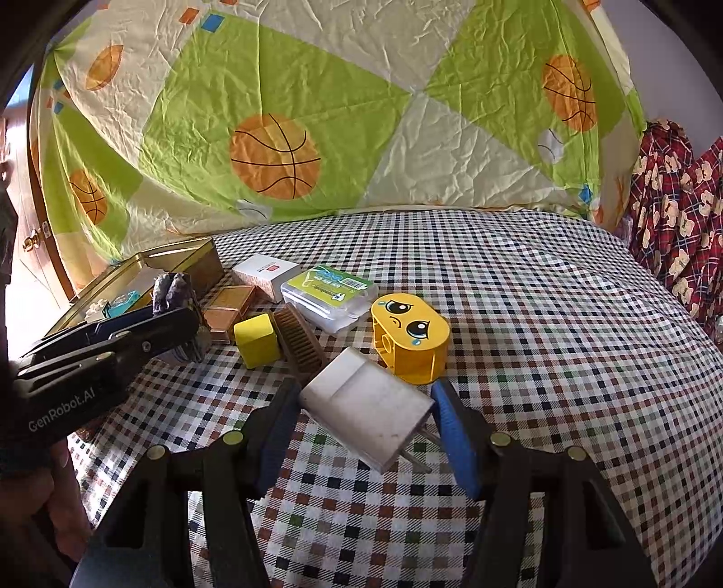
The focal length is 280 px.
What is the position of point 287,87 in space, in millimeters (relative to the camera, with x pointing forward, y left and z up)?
(312, 120, 345)

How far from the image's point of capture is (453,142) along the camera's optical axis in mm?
366

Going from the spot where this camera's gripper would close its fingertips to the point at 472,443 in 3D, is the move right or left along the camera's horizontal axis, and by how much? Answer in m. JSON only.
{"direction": "right", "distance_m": 0.031}

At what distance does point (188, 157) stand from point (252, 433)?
50.9 centimetres

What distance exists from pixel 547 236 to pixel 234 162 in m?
0.51

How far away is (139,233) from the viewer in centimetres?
45.2

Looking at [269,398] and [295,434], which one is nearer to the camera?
[295,434]

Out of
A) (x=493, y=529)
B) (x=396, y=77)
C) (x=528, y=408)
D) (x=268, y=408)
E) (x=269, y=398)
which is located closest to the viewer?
(x=493, y=529)

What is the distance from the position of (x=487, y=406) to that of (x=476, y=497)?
0.10 m

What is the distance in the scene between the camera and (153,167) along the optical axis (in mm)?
367

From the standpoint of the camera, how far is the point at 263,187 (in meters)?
0.41

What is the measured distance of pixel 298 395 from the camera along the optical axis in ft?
0.36

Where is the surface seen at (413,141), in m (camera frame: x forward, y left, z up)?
(0.371, -0.076, 0.264)

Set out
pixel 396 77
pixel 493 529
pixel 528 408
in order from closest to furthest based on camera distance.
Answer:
pixel 493 529
pixel 528 408
pixel 396 77

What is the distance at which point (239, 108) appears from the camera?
324mm

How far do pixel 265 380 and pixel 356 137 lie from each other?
37.1cm

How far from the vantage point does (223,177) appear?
0.40 metres

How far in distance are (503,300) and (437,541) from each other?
203 mm

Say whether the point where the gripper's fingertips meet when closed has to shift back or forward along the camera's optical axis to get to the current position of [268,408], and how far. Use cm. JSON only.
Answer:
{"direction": "back", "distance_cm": 3.8}

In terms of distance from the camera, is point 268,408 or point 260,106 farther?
point 260,106

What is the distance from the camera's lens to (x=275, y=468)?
7.7 centimetres

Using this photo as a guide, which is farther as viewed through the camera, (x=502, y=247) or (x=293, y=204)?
(x=293, y=204)

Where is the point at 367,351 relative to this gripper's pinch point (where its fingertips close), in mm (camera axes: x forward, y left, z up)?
(68, -1, 8)

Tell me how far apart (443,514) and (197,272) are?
0.32 metres

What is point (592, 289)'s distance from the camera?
0.749 ft

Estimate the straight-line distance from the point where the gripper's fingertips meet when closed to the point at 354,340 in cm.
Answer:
8.0

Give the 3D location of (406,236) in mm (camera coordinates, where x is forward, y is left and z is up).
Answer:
(364, -57, 101)
